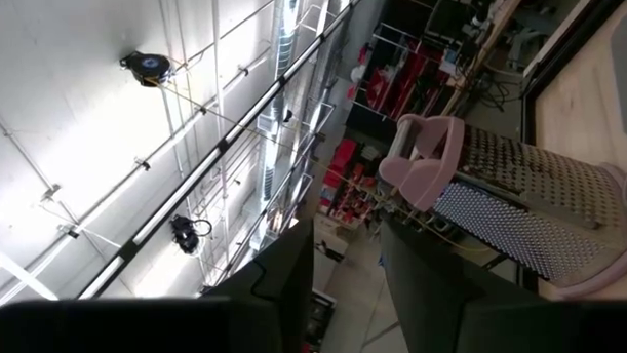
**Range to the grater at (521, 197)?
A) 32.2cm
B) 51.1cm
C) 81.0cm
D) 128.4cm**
A) 32.2cm

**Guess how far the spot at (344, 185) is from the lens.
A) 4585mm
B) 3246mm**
B) 3246mm

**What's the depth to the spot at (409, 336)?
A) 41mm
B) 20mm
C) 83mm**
C) 83mm

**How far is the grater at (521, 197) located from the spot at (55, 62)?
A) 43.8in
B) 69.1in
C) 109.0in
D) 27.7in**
C) 109.0in

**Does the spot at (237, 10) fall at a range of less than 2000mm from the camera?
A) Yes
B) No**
B) No

